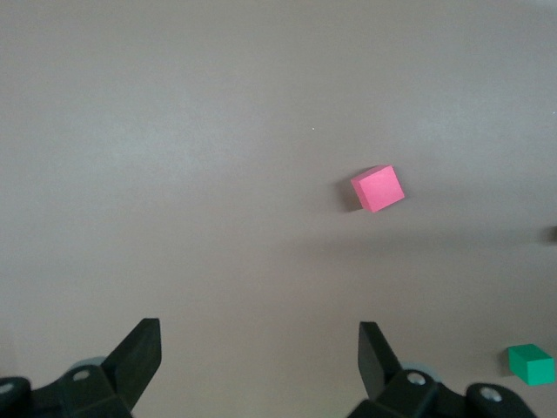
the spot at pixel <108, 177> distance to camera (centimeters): 60.7
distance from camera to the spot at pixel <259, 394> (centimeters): 67.2
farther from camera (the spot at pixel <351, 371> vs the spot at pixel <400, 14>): spot at pixel <351, 371>
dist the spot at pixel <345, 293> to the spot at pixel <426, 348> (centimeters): 20.1
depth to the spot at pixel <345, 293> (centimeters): 64.4
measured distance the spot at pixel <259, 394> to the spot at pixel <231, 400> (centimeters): 5.7
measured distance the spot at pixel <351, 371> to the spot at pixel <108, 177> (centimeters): 59.3
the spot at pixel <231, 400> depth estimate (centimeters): 67.3
